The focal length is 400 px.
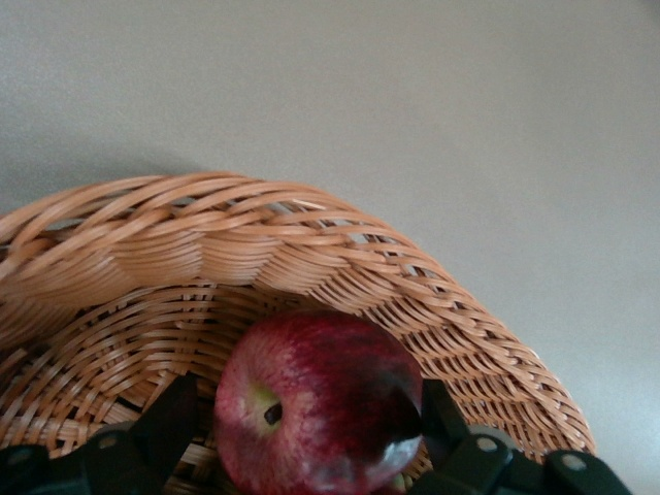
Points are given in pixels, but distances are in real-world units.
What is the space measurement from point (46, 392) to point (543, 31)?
31.9cm

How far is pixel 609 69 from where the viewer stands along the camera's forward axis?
280 mm

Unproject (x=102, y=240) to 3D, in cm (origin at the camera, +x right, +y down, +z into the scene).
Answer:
(-5.6, -0.3, 9.6)

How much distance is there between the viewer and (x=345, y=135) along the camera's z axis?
197 mm

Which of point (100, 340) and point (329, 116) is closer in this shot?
point (100, 340)

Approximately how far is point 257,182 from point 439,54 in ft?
0.507

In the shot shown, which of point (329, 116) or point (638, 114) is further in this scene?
point (638, 114)

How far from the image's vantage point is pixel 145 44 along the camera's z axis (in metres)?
0.156

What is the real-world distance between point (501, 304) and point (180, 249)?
21.2 centimetres

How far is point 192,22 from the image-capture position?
0.532 ft

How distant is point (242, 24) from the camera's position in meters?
0.171

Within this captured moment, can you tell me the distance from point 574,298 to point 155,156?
0.952 ft

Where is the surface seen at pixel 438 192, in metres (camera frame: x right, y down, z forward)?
(0.060, -0.034, 0.226)

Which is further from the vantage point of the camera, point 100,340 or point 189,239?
point 100,340

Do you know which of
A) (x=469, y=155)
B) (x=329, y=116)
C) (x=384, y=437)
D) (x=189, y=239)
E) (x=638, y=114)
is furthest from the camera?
(x=638, y=114)

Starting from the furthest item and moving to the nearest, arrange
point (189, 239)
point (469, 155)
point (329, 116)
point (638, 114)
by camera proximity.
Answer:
point (638, 114)
point (469, 155)
point (329, 116)
point (189, 239)

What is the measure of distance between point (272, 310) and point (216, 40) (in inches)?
4.60

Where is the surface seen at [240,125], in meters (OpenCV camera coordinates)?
(-0.041, -0.056, 0.175)

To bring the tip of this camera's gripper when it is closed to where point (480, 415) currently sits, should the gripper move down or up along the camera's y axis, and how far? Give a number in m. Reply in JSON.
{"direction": "down", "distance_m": 0.021}

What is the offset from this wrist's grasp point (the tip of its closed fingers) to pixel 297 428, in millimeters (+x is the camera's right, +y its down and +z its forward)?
(-1, -5, -36)

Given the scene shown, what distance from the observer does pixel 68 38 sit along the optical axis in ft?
0.477

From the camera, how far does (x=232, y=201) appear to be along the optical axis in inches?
4.55

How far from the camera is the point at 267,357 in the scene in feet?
0.452

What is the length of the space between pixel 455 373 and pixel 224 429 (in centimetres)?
11.0

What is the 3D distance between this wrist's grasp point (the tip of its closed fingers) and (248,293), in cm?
5.2

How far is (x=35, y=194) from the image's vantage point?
0.146m

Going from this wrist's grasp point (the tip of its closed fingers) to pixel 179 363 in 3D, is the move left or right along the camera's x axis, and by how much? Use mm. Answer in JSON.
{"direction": "left", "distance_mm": 52}
